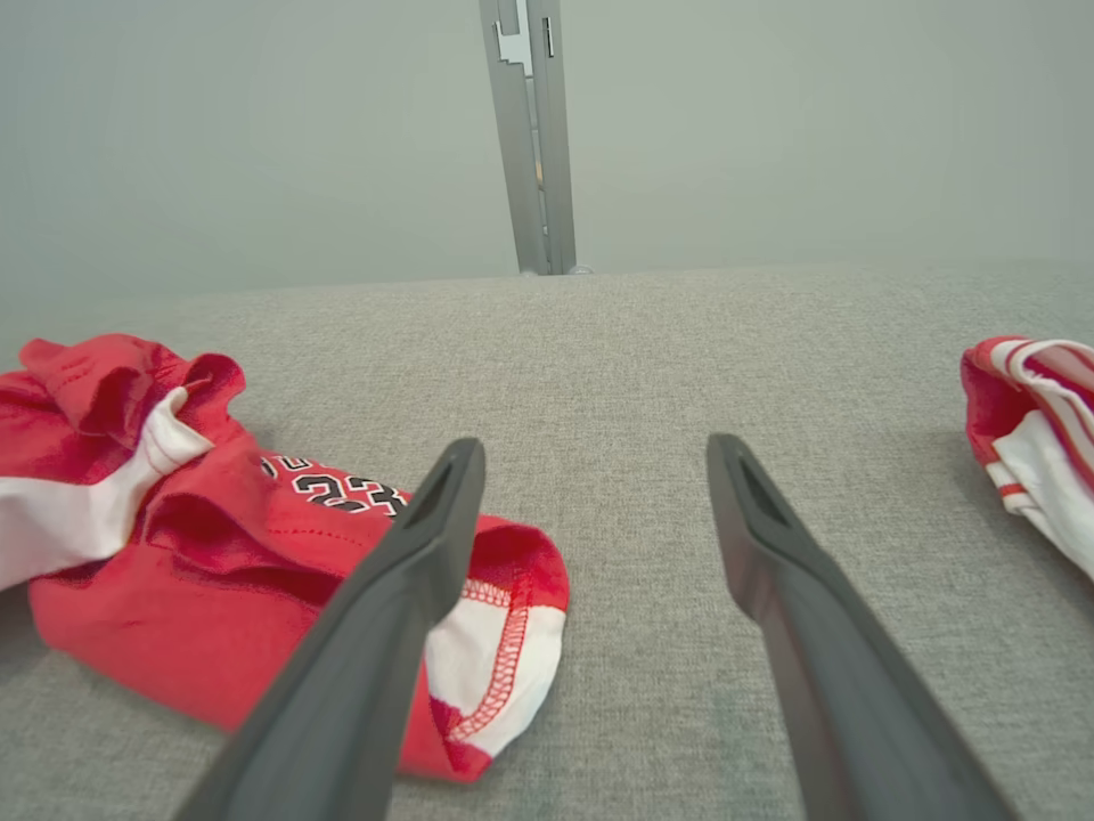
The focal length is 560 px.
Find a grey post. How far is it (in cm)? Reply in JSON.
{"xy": [529, 137], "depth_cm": 61.9}
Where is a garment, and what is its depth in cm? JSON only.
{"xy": [188, 536], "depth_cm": 15.4}
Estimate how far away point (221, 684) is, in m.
0.139
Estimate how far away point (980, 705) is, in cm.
14.2
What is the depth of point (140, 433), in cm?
17.6
